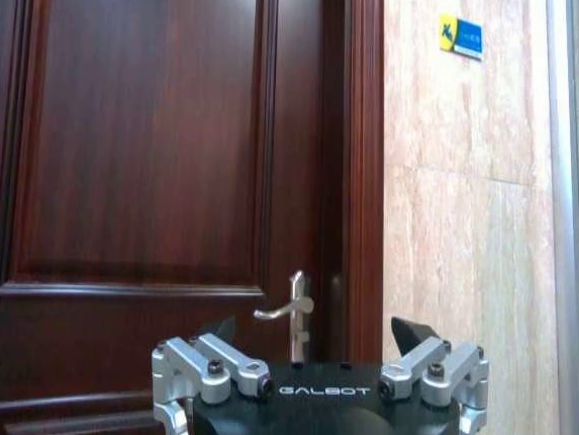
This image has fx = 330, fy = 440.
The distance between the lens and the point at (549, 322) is 755 millimetres.
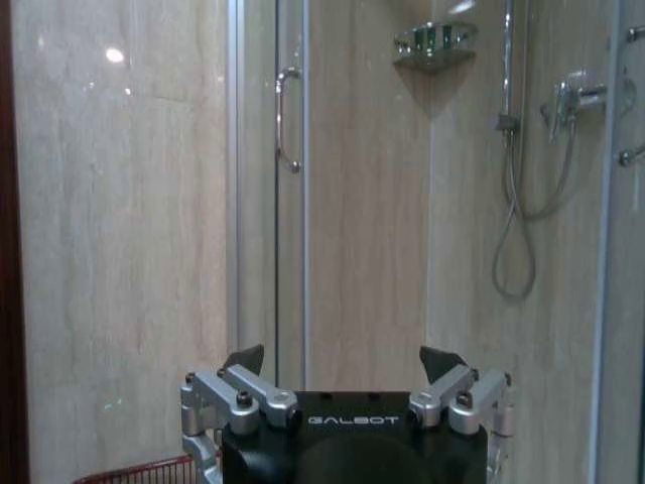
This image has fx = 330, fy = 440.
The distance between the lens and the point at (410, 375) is 1429 millimetres.
